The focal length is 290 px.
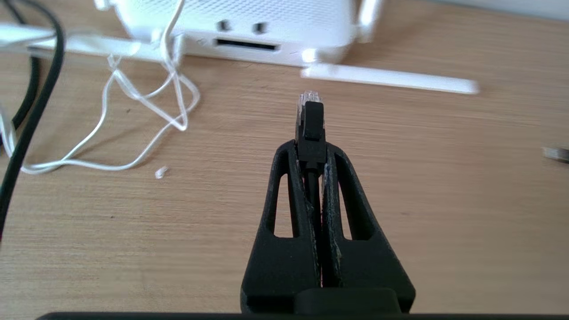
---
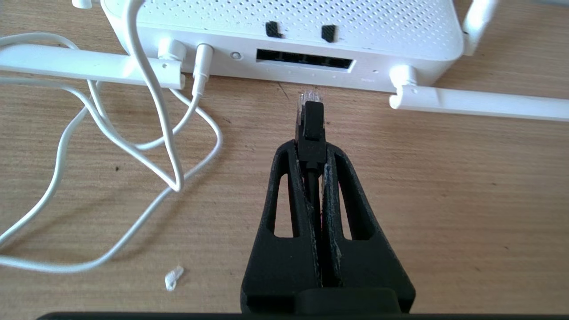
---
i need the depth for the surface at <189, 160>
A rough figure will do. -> 15 cm
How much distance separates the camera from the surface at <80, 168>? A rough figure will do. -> 14 cm
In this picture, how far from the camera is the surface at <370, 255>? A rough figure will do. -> 8 cm
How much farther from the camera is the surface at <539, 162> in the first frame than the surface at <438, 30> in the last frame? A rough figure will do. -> 10 cm
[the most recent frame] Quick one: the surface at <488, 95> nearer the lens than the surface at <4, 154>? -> no
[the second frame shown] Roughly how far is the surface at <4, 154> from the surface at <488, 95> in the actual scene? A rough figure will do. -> 26 cm
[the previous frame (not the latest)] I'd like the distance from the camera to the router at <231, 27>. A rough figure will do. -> 23 cm
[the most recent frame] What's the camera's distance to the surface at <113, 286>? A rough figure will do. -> 12 cm
